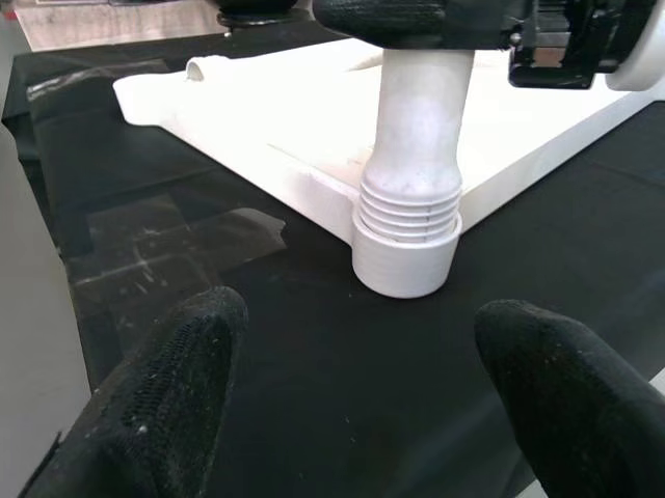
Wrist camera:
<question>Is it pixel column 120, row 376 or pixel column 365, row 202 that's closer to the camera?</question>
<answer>Pixel column 120, row 376</answer>
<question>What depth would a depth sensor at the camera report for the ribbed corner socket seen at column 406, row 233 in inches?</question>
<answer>Around 6.7 inches</answer>
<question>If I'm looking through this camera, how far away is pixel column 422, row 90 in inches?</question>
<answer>Around 5.5 inches</answer>
